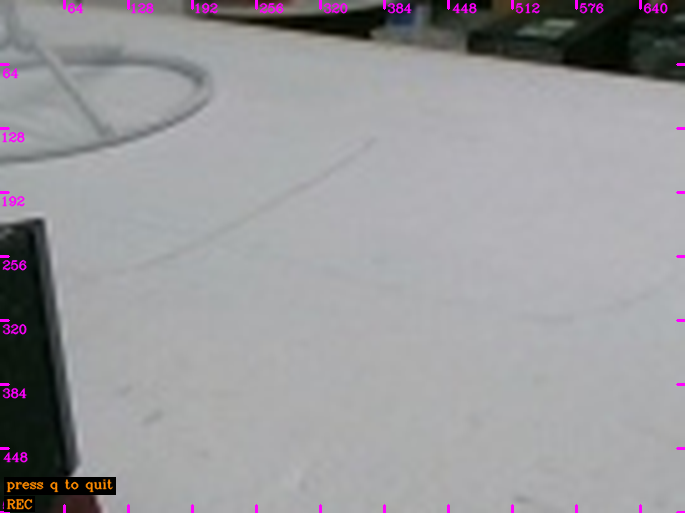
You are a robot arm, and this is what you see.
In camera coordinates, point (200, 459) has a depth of twenty-three centimetres.
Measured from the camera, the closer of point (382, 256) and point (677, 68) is point (382, 256).
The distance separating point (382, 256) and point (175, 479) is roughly eleven centimetres.
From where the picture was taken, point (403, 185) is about thirty-six centimetres away.
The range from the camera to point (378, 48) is fifty-two centimetres.
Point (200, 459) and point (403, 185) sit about fifteen centimetres from each other.
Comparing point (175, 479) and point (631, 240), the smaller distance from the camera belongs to point (175, 479).
